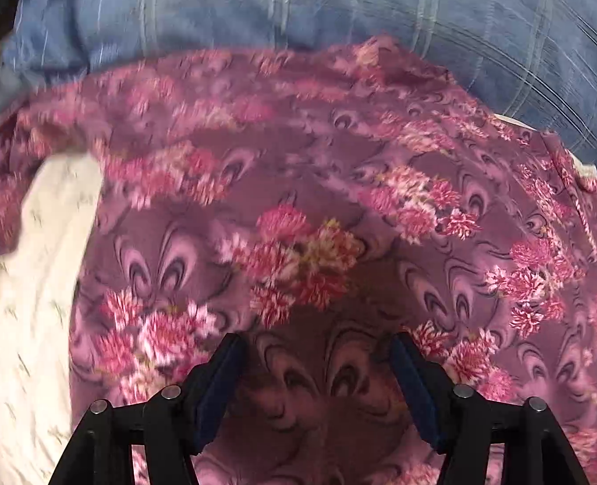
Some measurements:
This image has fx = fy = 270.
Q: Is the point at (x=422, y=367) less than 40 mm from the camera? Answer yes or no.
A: No
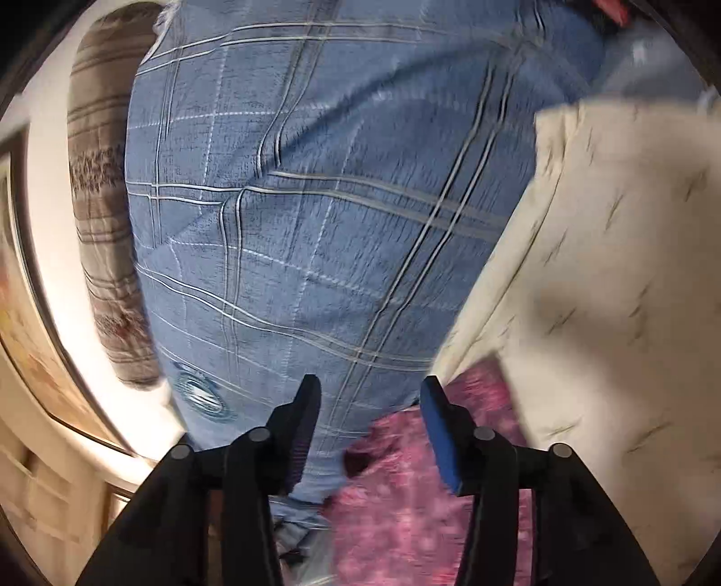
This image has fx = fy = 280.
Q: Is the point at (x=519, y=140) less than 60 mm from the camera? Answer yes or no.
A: No
